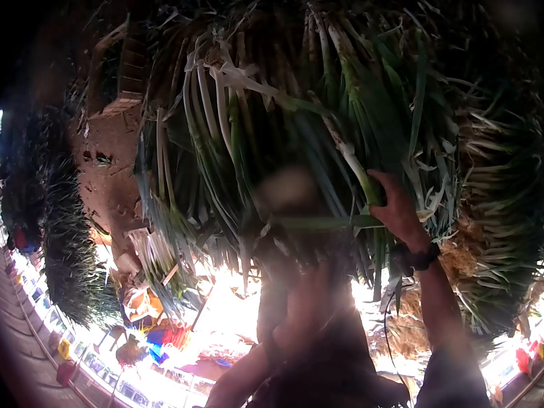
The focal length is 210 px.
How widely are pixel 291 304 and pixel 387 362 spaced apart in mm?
1826

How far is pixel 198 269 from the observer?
146.6 centimetres

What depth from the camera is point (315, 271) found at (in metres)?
0.365

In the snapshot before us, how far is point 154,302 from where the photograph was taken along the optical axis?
1.577 meters

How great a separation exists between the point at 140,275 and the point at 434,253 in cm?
147.3

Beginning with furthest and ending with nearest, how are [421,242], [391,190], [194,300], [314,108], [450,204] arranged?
[194,300], [450,204], [314,108], [391,190], [421,242]

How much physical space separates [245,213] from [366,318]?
60.54 inches

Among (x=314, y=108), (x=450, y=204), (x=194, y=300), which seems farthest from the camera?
(x=194, y=300)

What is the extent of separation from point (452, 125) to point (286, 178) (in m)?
0.542

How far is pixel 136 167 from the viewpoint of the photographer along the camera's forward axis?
67.7cm

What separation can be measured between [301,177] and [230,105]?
0.262m

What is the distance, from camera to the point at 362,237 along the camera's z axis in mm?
501

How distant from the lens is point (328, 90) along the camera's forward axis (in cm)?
47.0

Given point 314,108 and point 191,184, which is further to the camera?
point 191,184

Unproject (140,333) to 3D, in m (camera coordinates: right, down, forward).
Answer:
(-1.446, 1.320, 1.554)

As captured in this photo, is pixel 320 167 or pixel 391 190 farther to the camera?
pixel 320 167

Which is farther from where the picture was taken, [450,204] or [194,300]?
[194,300]

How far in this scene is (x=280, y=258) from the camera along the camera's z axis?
60.5 cm

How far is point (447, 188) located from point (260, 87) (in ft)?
2.026

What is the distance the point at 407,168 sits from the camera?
43.2 centimetres

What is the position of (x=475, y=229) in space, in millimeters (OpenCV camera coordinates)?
(1052, 133, 692)

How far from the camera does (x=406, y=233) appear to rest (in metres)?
0.317

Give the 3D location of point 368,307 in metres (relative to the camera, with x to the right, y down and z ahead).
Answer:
(0.744, 0.835, 1.394)
